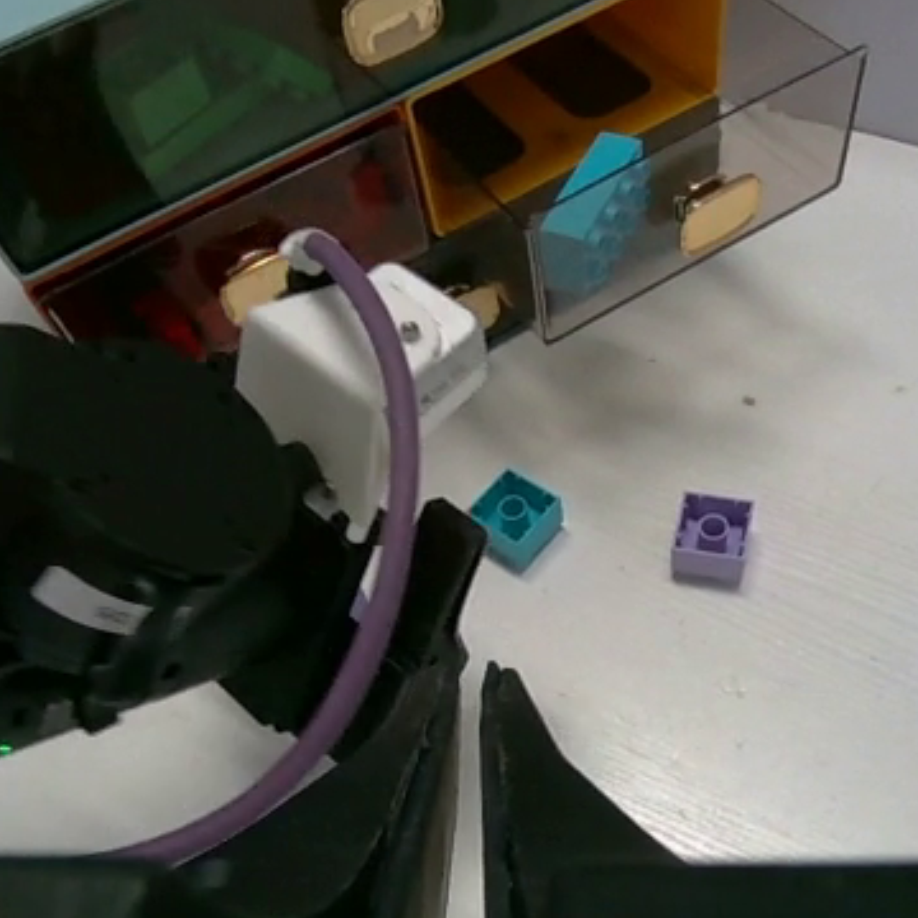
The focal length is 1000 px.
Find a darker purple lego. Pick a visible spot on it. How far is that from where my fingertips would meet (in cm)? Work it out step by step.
Where the fingertips would meet: at (470, 692), depth ~ 14.9 cm
Darker purple lego: at (712, 529), depth ~ 44.4 cm
Forward = object depth - fingertip depth = 44.4 - 14.9 = 29.5 cm
Right of the fingertips ~ 9.5 cm
Down from the fingertips ~ -4.0 cm
Straight-line distance = sqrt(forward**2 + right**2 + down**2) = sqrt(29.5**2 + 9.5**2 + (-4.0)**2) = 31.2 cm
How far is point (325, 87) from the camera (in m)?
0.38
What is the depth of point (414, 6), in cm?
35.8
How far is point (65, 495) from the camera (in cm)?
18.5
